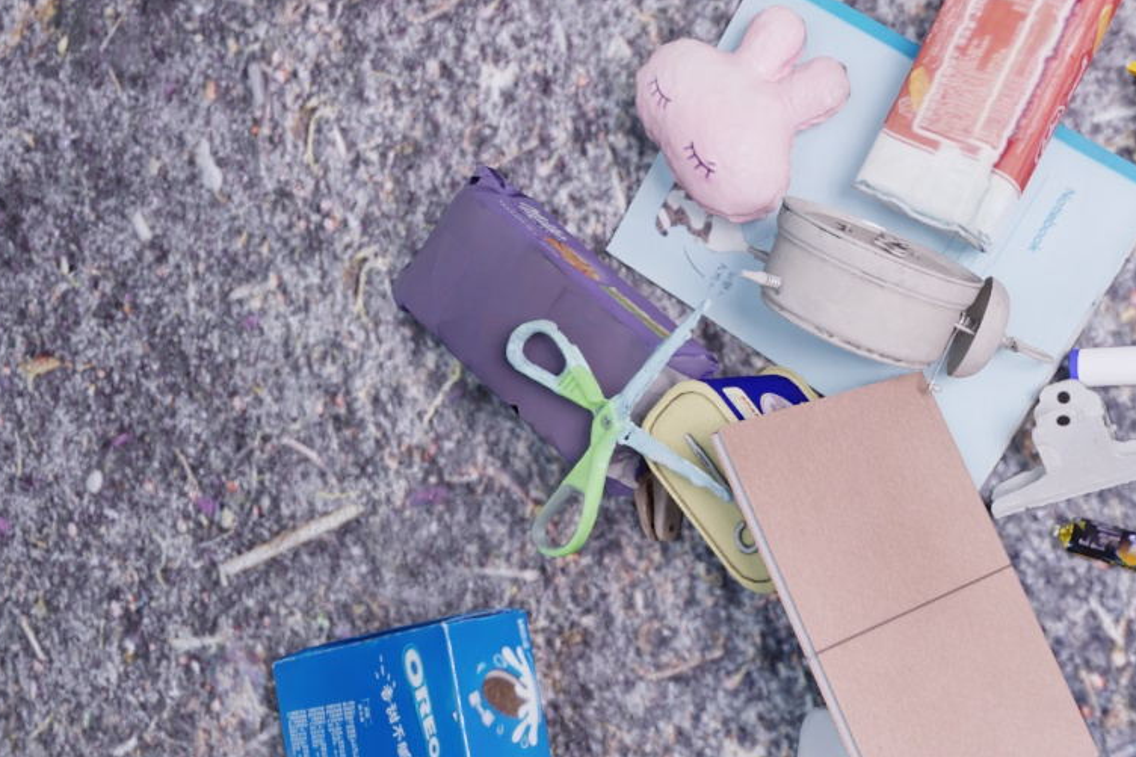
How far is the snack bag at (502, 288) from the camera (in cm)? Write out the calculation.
Opposite edges: (433, 227), (619, 390)
Real size ≈ 13.6 cm
Apparent size = √((619 - 433)² + (390 - 227)²) = 247 px
Focal length ≈ 1390 px
Depth = focal length · real size / apparent size = 1390 · 13.6 / 247 = 76.5 cm
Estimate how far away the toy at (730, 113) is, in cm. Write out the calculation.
Opposite edges: (687, 195), (840, 63)
Real size ≈ 10.5 cm
Apparent size = √((840 - 687)² + (195 - 63)²) = 202 px
Depth = focal length · real size / apparent size = 1390 · 10.5 / 202 = 72.3 cm
